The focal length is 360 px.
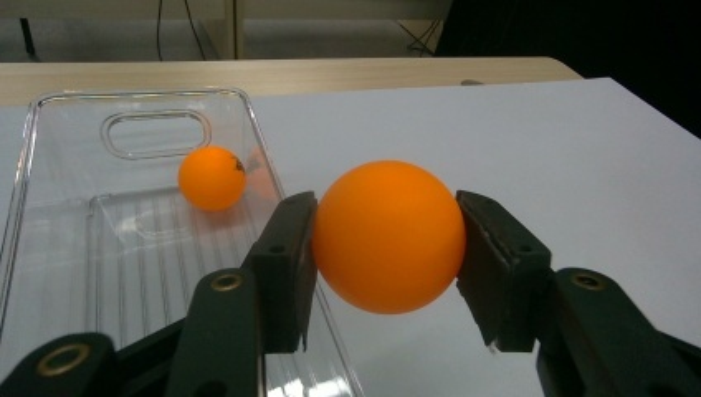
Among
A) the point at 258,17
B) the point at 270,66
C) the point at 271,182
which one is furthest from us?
the point at 258,17

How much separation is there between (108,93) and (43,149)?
0.132ft

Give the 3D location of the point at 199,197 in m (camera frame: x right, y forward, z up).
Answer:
(-0.092, 0.216, 0.001)

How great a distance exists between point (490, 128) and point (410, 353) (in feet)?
0.89

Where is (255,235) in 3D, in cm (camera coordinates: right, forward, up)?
(-6.2, 23.2, -2.4)

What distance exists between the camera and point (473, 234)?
82 millimetres

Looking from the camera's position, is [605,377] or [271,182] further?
[271,182]

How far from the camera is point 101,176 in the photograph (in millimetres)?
223

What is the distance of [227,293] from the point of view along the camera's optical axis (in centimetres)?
6.6

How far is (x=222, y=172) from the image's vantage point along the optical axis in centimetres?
21.4

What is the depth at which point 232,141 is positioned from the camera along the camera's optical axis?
23.6 cm

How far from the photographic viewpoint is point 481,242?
3.07 inches

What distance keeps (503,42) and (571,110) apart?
3.283 ft

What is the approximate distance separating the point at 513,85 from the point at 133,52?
1.54 m

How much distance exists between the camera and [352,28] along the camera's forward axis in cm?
204.7

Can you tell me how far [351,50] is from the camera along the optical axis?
1881 millimetres

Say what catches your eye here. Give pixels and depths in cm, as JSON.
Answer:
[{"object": "orange ball", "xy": [387, 235], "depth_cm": 7.2}]

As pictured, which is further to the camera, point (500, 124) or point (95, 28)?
point (95, 28)
